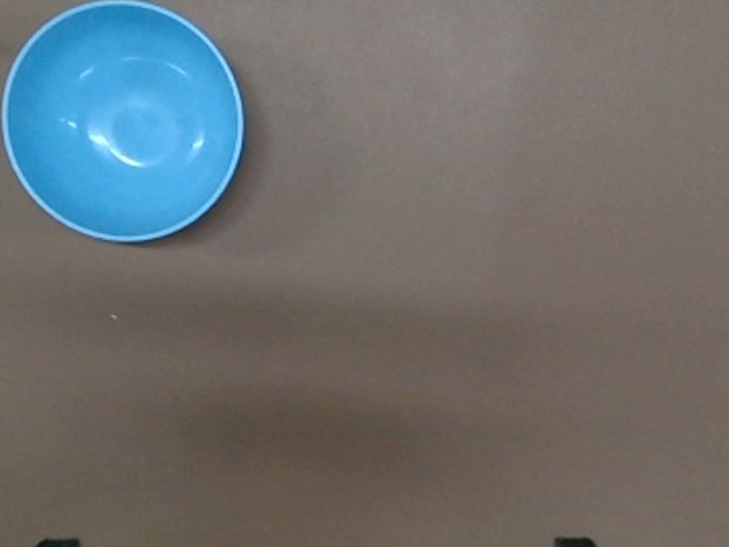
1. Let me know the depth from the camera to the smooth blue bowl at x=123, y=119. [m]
0.480 m
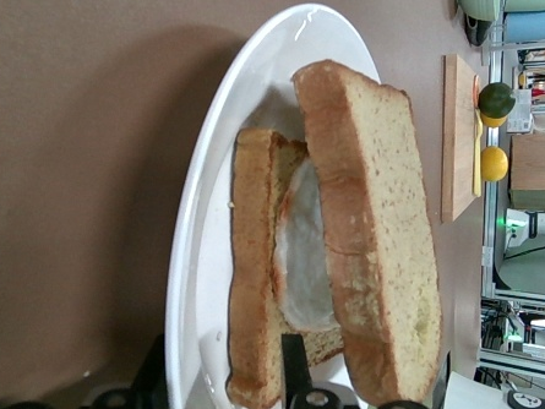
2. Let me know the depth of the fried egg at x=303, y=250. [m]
0.188 m
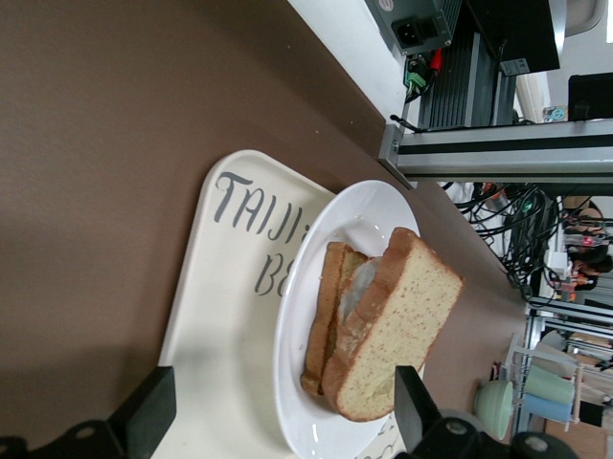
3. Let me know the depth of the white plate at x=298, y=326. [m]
0.280 m
